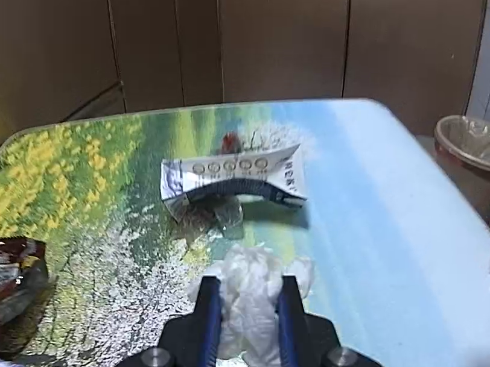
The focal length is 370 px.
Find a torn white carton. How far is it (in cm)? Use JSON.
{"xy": [233, 179], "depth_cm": 31.2}
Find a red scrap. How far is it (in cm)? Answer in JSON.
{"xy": [230, 143], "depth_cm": 35.1}
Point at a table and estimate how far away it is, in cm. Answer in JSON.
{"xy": [393, 230], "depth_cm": 31.6}
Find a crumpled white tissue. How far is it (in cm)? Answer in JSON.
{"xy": [251, 302], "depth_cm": 11.1}
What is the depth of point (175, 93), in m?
1.016
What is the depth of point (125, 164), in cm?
41.3
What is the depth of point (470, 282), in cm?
26.1
